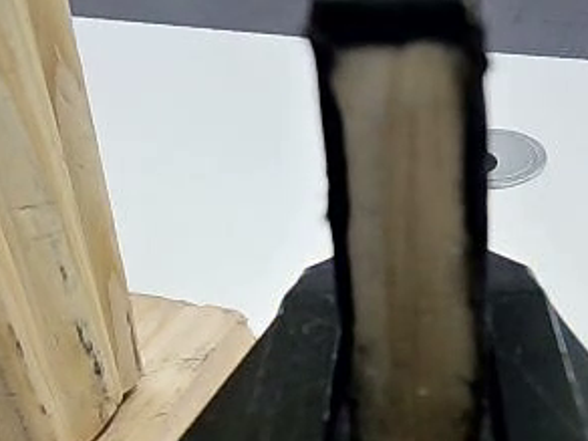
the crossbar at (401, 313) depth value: 5.9 cm
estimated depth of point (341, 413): 6.1 cm
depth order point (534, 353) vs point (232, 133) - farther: point (232, 133)
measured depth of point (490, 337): 6.3 cm
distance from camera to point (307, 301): 7.2 cm
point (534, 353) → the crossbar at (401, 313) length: 1.6 cm
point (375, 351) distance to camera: 6.0 cm
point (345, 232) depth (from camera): 6.0 cm
